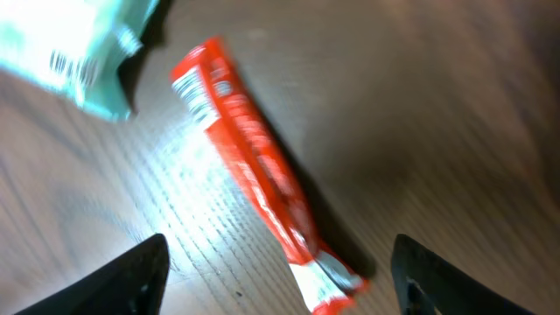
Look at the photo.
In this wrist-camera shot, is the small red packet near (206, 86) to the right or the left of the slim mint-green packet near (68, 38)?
right
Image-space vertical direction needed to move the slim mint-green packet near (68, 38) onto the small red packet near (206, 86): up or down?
down
